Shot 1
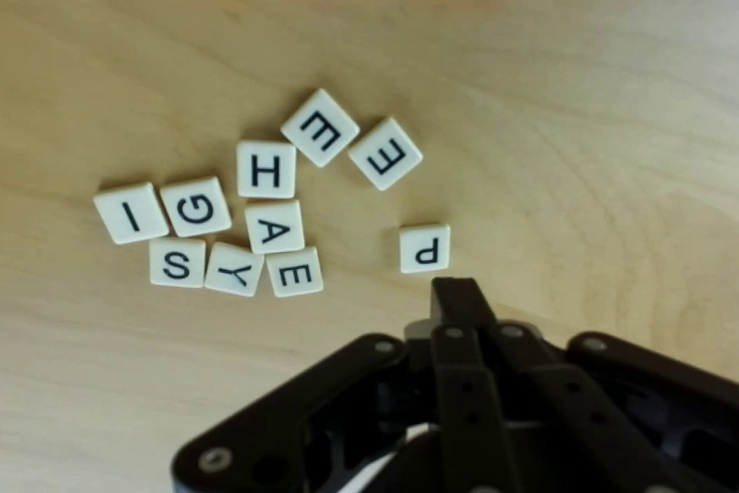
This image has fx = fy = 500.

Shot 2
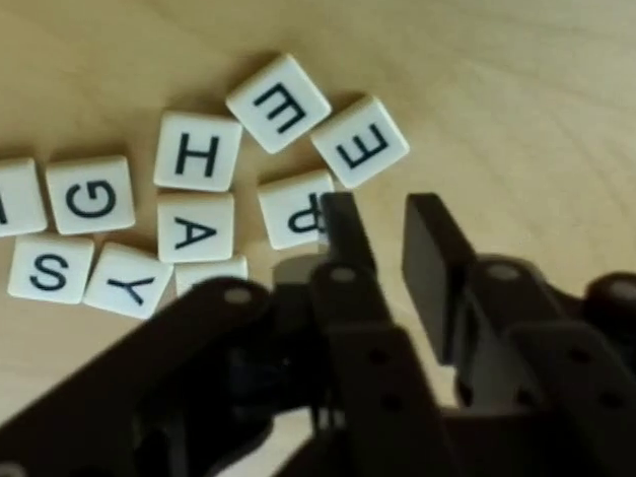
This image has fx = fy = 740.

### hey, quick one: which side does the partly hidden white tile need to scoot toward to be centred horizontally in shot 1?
Right.

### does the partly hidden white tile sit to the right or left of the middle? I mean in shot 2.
Left.

